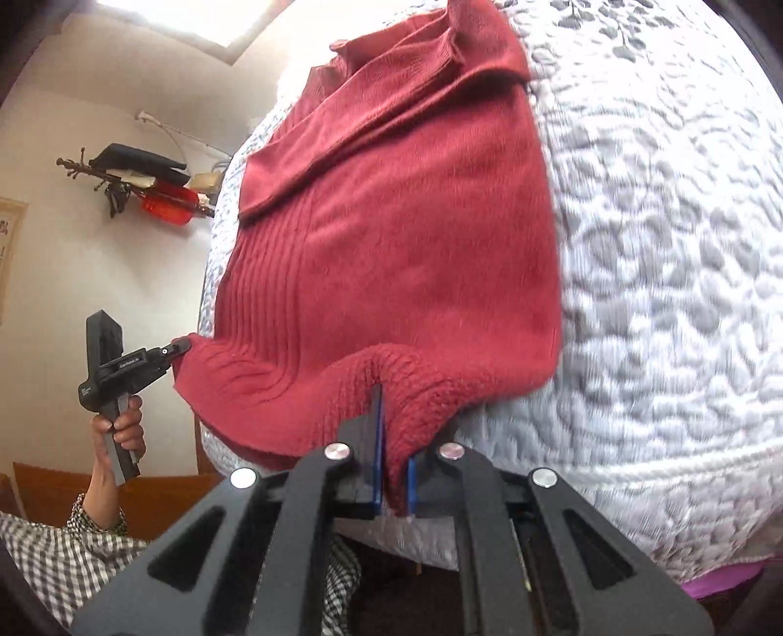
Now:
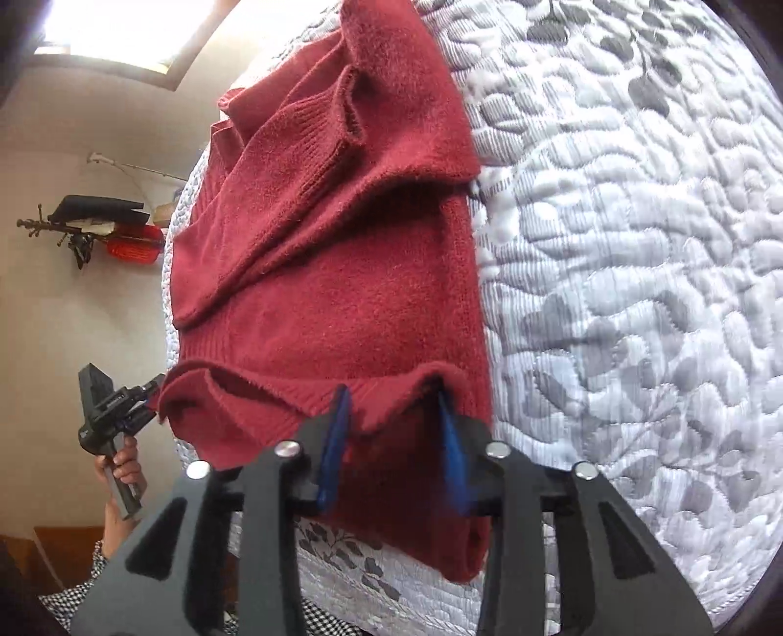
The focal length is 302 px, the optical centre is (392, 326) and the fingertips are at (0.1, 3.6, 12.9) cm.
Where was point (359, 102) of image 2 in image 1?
[459, 44]
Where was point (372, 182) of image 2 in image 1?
[467, 78]
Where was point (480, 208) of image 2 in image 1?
[532, 97]
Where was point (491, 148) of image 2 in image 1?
[537, 72]
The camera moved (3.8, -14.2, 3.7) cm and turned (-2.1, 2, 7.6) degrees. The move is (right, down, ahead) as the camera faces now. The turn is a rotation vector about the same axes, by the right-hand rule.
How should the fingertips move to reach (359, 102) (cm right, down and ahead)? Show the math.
Same point in image 1: (459, 44)
Lens distortion: too large to triangulate
Estimated depth ≈ 13.6 cm
Right of the camera ≈ -1.9 cm
Down from the camera ≈ -12.7 cm
From the fingertips = (right, down, depth) - fingertips = (-1.9, -12.7, 13.6) - (0.1, 3.6, 12.9) = (-2.0, -16.3, 0.7) cm
If I closed now, would that point be between the fingertips? no
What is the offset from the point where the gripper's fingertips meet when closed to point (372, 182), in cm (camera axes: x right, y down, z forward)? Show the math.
Same point in image 1: (467, 78)
Lens distortion: too large to triangulate
Estimated depth ≈ 12.5 cm
Right of the camera ≈ -0.9 cm
Down from the camera ≈ -6.5 cm
From the fingertips = (right, down, depth) - fingertips = (-0.9, -6.5, 12.5) - (0.1, 3.6, 12.9) = (-1.0, -10.1, -0.4) cm
If I closed now, would that point be between the fingertips? no
